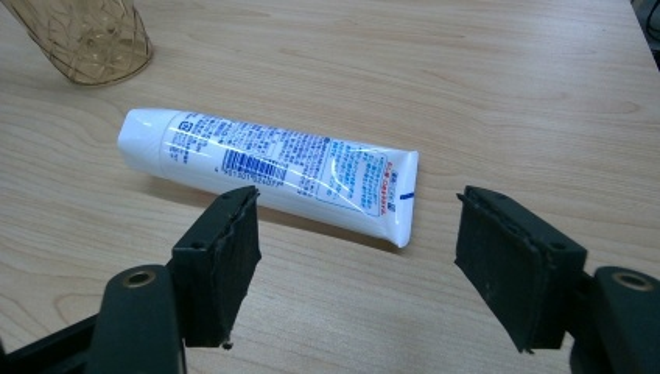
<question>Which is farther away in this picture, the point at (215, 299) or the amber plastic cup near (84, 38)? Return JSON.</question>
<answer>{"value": "amber plastic cup near (84, 38)"}</answer>
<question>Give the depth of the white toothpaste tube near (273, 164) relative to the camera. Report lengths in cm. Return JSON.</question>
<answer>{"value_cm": 16.5}</answer>
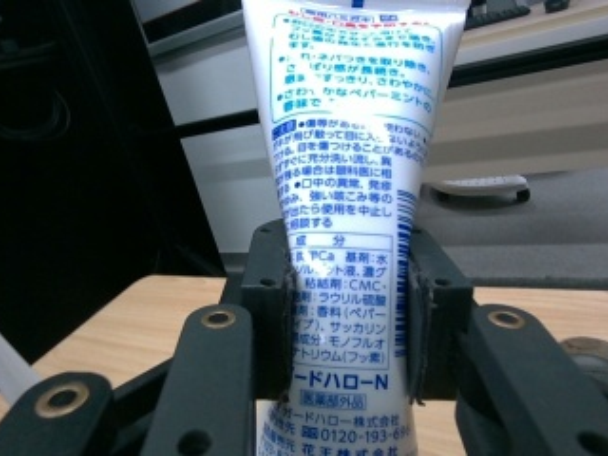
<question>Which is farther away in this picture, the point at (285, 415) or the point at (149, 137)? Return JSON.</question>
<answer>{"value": "point at (149, 137)"}</answer>
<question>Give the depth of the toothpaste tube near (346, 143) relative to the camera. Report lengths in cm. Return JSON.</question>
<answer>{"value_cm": 8.4}</answer>
